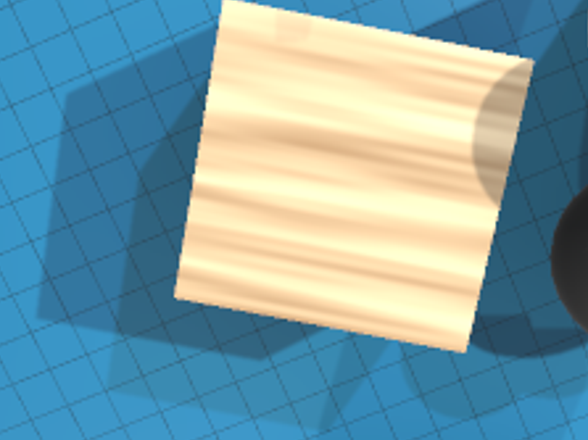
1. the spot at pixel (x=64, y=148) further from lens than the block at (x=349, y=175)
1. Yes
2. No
1. Yes
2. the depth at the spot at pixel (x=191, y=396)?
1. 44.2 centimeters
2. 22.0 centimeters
2. 22.0 centimeters
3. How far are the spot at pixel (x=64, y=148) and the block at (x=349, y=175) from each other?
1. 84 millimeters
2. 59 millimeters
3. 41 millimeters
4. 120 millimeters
1. 84 millimeters
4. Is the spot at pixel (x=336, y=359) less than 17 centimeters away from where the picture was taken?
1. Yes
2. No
2. No
